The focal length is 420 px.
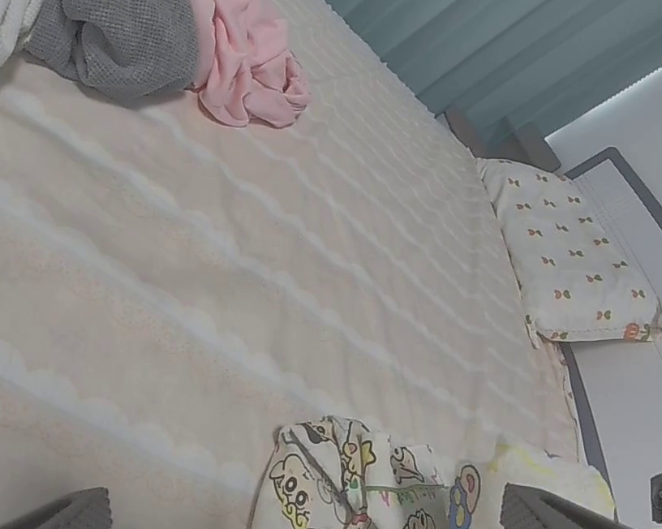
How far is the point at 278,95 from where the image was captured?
0.443 metres

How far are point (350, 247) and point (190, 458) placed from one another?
0.287 meters

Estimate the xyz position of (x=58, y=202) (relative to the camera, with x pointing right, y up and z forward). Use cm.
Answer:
(-15.9, 3.8, 21.7)

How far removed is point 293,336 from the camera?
0.317 meters

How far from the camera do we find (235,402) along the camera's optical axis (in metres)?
0.251

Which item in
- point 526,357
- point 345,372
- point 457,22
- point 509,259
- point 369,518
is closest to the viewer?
point 369,518

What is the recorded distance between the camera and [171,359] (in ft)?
0.757

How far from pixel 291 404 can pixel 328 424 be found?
0.034 meters

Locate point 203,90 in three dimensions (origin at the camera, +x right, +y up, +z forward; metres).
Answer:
(-0.115, 0.161, 0.362)

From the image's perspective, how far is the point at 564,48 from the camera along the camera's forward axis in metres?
1.416

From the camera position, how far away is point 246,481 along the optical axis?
8.98 inches

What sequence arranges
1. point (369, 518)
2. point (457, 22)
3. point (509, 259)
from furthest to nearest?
1. point (457, 22)
2. point (509, 259)
3. point (369, 518)

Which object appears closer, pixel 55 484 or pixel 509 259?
pixel 55 484

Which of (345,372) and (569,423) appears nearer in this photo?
(345,372)

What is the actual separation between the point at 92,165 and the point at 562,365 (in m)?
1.114

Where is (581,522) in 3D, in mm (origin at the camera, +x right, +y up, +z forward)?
(48, -48, 65)

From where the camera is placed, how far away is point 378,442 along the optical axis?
274mm

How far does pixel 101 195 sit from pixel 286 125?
0.912 ft

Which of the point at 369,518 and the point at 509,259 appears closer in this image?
the point at 369,518

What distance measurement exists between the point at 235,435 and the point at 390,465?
11.0 cm

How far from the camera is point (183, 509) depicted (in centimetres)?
19.0

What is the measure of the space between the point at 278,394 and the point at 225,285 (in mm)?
85

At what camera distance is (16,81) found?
0.751ft
